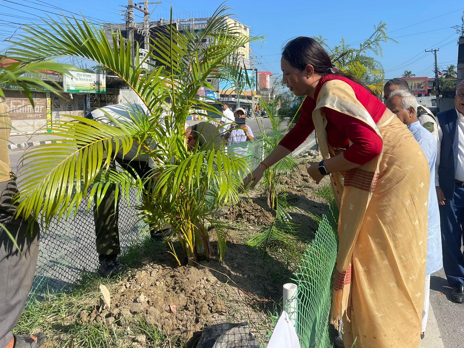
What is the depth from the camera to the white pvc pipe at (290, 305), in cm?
141.7
